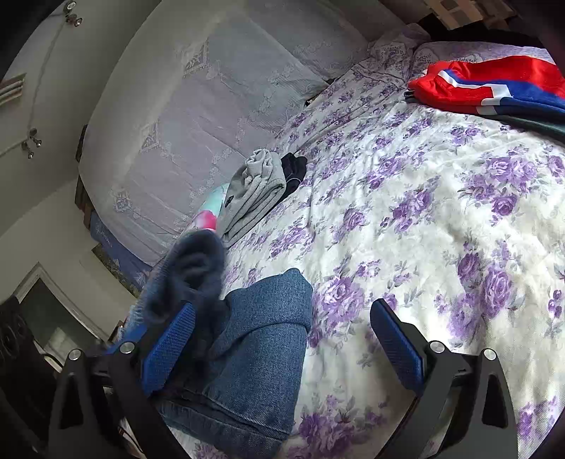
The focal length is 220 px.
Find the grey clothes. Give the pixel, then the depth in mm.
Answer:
[254,191], 483 mm

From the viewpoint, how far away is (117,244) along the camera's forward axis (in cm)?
139.5

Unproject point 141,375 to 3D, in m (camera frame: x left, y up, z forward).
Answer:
(0.049, -0.047, 0.052)

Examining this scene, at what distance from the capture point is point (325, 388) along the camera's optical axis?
0.11 metres

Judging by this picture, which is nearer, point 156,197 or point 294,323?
point 294,323

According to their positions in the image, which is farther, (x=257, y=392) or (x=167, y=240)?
(x=167, y=240)

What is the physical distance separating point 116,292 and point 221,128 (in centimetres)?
174.8

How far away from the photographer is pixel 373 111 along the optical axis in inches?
17.59

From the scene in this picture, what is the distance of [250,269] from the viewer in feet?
1.08

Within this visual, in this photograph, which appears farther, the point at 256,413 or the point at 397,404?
the point at 256,413

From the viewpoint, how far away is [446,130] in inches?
6.76

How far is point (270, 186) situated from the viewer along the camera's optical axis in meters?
0.47

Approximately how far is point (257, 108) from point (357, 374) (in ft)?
2.79

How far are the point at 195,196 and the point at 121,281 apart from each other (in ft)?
4.46

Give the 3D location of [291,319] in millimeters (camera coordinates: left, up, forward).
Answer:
(-5, -55, 145)

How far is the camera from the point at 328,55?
21.21 inches

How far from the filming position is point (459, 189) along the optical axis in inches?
4.70

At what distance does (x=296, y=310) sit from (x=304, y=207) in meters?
0.23
